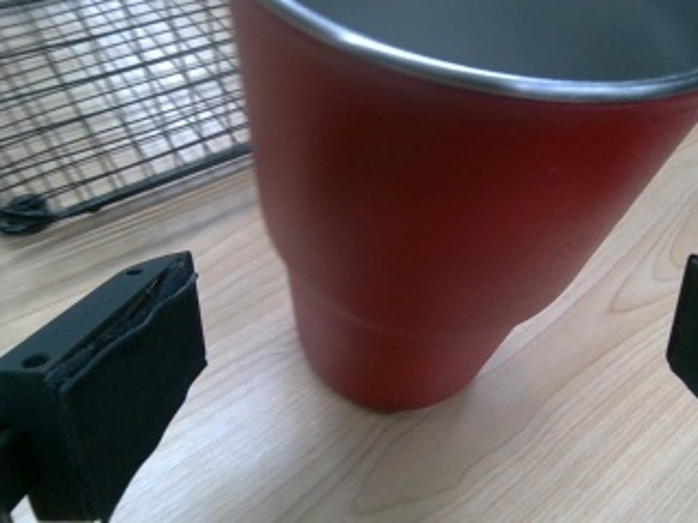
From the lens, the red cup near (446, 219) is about 7.2 centimetres away.
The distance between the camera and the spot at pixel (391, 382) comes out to 13.8 centimetres.
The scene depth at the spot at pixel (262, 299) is 18.5 centimetres.
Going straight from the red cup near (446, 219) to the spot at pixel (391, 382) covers 7.9 centimetres.
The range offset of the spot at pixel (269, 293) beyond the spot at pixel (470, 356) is 5.8 centimetres.
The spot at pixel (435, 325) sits 9.7 centimetres from the camera.
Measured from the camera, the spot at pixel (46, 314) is 17.7 centimetres away.
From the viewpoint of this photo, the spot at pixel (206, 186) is 21.8 centimetres away.
